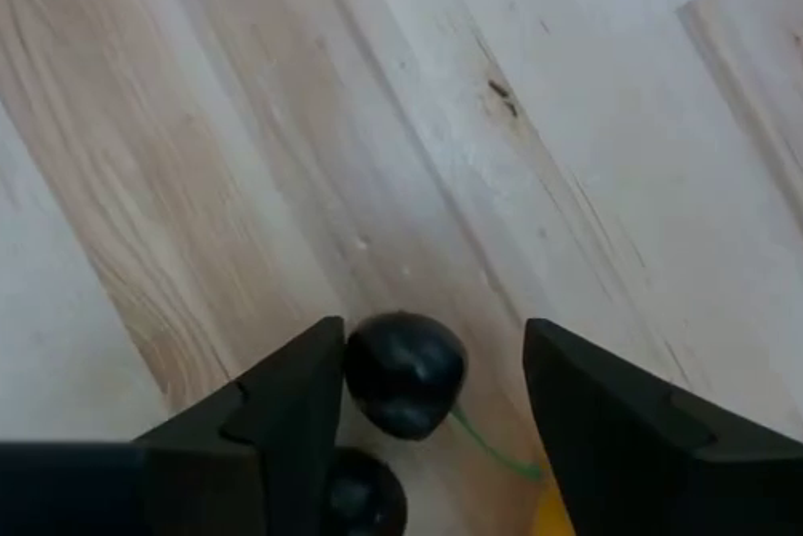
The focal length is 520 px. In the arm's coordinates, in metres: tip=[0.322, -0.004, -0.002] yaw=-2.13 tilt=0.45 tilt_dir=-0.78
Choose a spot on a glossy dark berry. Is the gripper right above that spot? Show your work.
Glossy dark berry: pixel (403, 372)
Spot straight below the gripper: (437, 336)
Gap right in the picture ~ -0.008 m
Gap up in the picture ~ -0.005 m
Picture right, in the arm's axes = (cos(yaw), sin(yaw)) = (cos(-2.13), sin(-2.13)) = (-0.531, -0.848)
Picture up, in the arm's axes = (-sin(yaw), cos(yaw)) = (0.848, -0.531)
Move = gap right * picture right + gap up * picture up = -0.008 * (-0.531, -0.848) + (-0.005) * (0.848, -0.531) = (0.000, 0.009) m
New position = tip + move = (0.322, -0.004) + (0.000, 0.009) = (0.322, 0.005) m
Length of the move = sqrt(0.000**2 + 0.009**2) = 0.009 m
Lined up (within 0.02 m)? 0.009 < 0.02, so yes
